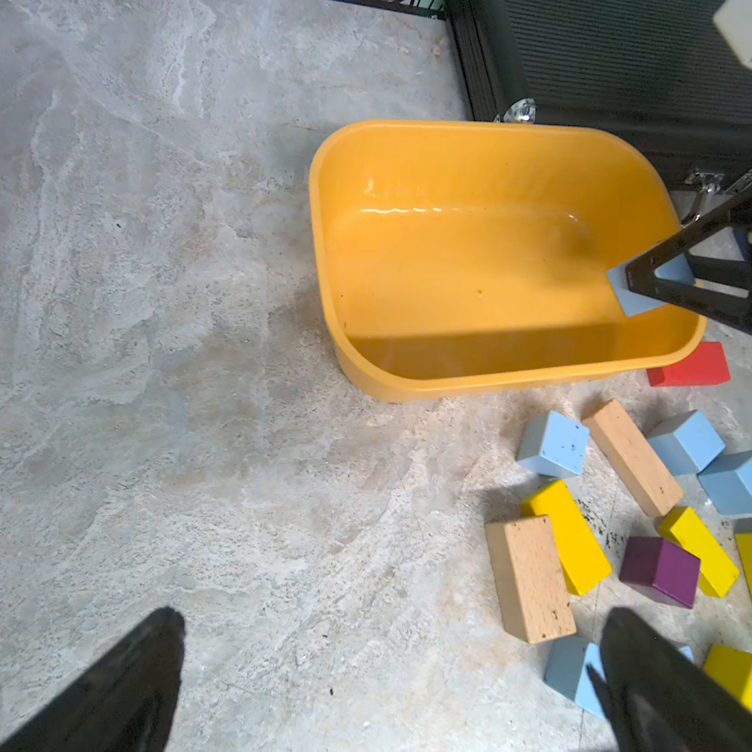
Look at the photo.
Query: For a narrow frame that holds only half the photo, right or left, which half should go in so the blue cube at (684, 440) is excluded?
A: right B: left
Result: B
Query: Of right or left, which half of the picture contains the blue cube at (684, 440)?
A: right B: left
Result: A
